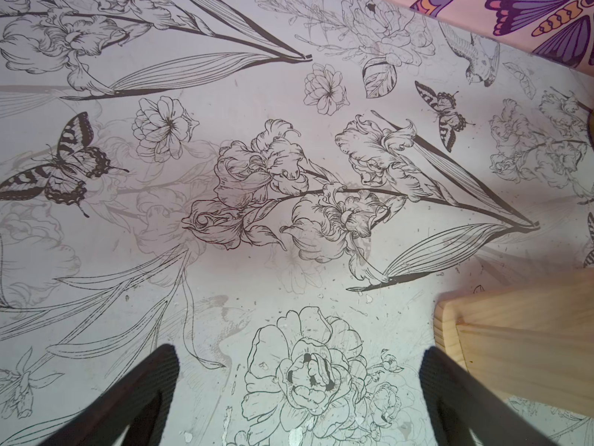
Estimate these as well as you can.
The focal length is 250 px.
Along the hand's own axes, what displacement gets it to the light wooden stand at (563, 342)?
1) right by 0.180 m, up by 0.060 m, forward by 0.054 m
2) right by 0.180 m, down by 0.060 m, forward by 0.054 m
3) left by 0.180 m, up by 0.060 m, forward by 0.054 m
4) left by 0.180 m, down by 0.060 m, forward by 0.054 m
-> 2
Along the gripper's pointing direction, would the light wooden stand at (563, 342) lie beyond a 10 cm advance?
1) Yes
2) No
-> 2
